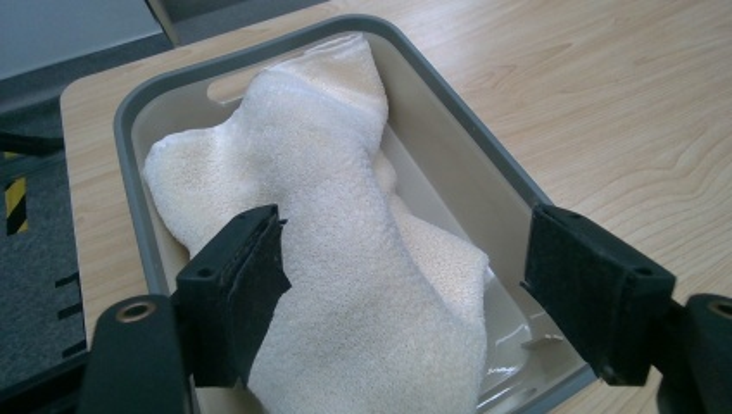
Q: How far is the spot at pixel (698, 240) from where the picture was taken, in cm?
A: 27.5 cm
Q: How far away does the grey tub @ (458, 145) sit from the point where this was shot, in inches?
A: 9.5 in
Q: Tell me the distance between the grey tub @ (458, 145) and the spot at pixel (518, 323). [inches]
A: 4.9 in
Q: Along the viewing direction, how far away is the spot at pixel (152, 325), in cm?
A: 6.1 cm
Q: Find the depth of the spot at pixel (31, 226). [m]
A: 0.969 m
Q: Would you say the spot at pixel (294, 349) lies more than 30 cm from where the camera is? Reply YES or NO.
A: NO
